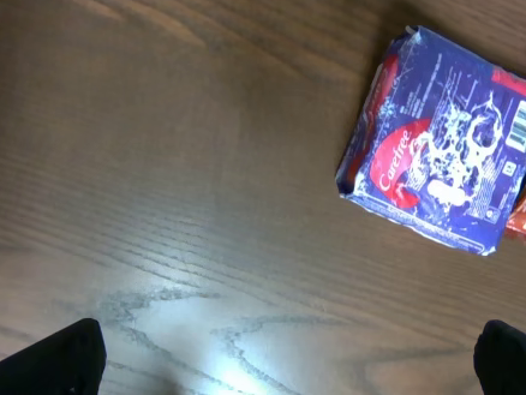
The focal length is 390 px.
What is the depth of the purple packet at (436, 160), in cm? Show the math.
True size ≈ 12.3 cm
Edge pixels: (410, 227), (477, 57)
Size in pixels = √((477 - 410)² + (227 - 57)²) = 183 px
Depth = focal length · true size / size in pixels = 390 · 12.3 / 183 = 26.2 cm
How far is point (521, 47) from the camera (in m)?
0.318
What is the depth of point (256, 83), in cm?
29.7
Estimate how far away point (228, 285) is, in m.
0.312
